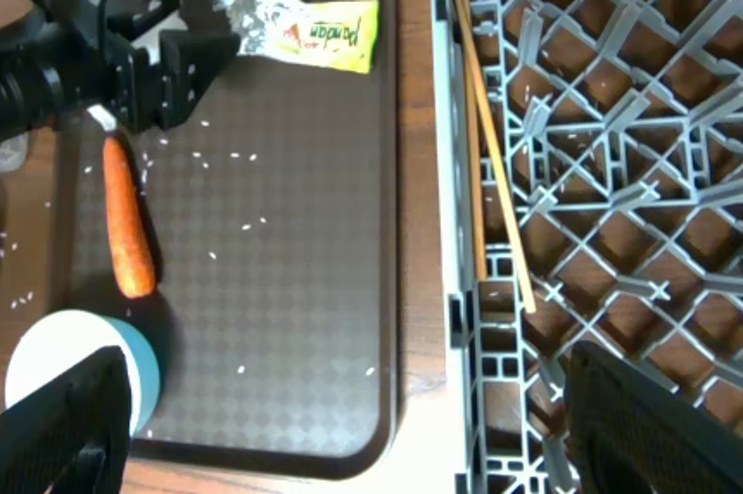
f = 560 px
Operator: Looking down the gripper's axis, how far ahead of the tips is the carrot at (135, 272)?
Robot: In the pointing direction, the distance still to close between the jaws and the carrot at (135, 272) is 11.8 inches.
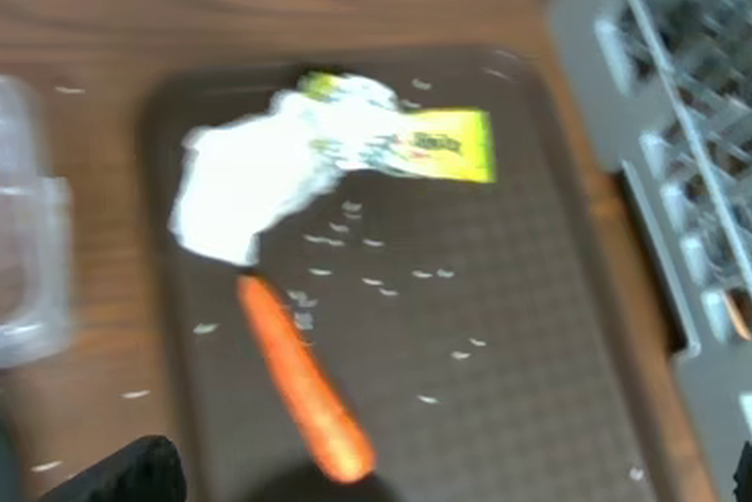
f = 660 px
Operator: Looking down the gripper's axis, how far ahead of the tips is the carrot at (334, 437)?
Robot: In the pointing direction, the distance still to close between the jaws and the carrot at (334, 437) is 8.5 inches.
